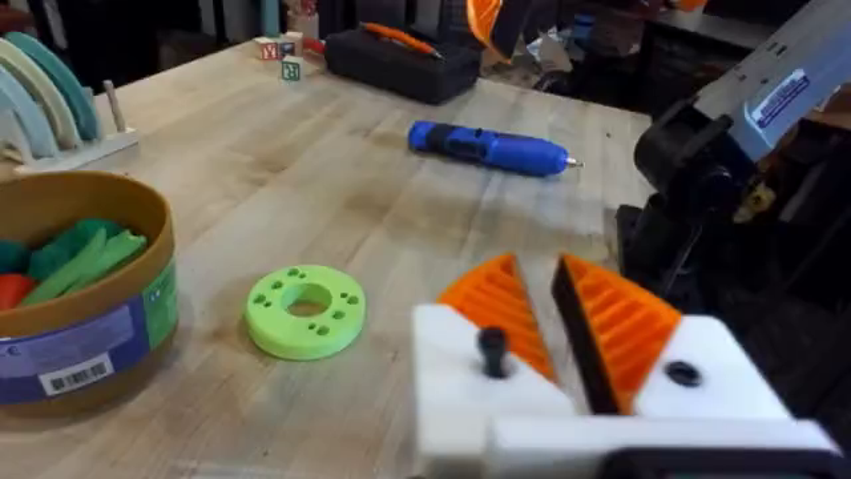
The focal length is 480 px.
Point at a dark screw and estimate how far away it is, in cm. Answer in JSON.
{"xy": [495, 349], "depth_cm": 10.7}
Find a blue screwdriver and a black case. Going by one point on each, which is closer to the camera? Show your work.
Blue screwdriver: at (486, 147), depth: about 61.6 cm
Black case: at (398, 60), depth: about 77.2 cm
Depths: 61.6 < 77.2
Closer: blue screwdriver
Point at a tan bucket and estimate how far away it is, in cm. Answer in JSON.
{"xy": [120, 319], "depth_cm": 26.6}
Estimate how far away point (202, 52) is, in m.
2.323
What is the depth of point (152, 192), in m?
0.320
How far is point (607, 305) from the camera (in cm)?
13.6
